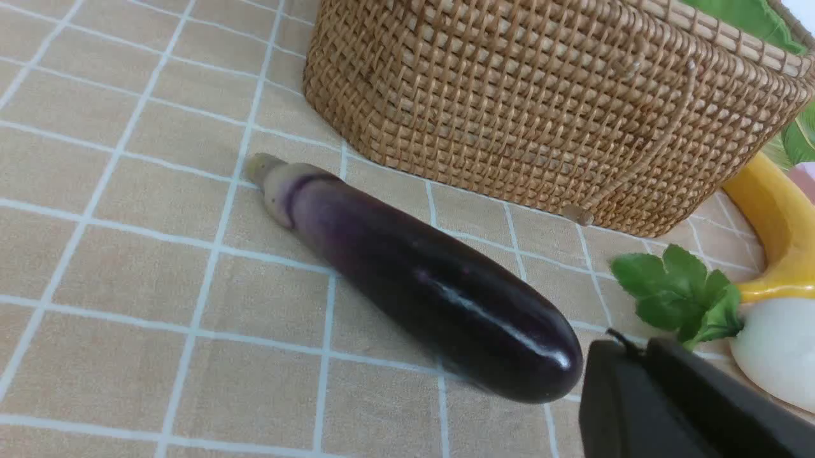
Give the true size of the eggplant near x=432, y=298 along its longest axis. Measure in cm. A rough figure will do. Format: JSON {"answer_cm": 17}
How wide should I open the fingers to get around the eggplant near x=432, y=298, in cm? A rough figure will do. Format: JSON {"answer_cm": 4}
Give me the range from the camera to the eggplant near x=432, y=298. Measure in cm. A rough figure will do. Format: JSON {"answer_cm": 21}
